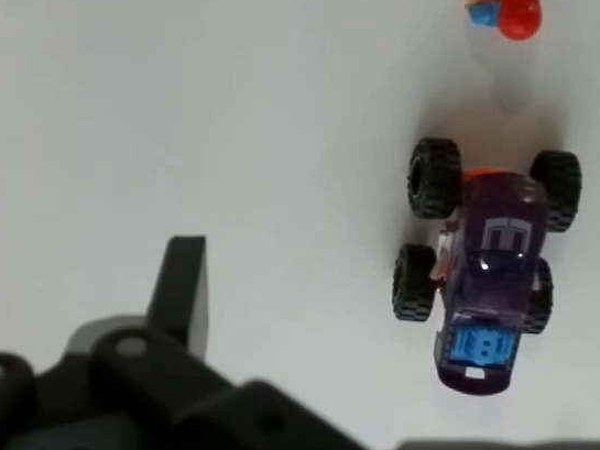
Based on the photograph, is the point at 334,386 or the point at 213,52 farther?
the point at 334,386

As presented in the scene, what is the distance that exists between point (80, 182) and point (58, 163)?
1.0 centimetres

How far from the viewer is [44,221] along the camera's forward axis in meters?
0.297

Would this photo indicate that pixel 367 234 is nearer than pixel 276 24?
No

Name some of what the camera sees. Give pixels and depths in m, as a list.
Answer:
- white table (8, 50): 0.268 m
- toy car (498, 245): 0.247 m

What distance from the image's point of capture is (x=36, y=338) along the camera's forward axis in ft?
1.054

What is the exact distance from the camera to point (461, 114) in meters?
0.271

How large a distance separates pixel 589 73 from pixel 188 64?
132 mm

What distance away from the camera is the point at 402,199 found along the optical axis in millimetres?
286

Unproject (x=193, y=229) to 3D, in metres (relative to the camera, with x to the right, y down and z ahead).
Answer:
(-0.039, 0.001, 0.296)

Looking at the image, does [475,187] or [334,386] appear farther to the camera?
[334,386]

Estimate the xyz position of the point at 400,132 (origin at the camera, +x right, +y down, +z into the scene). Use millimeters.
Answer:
(34, -32, 275)

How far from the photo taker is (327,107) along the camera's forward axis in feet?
0.894

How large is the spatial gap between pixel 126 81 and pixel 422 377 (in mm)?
160

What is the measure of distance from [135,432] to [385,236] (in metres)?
0.193

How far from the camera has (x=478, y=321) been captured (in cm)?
25.3

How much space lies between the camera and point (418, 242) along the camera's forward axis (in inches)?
11.56

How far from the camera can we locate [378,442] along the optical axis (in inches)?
13.24
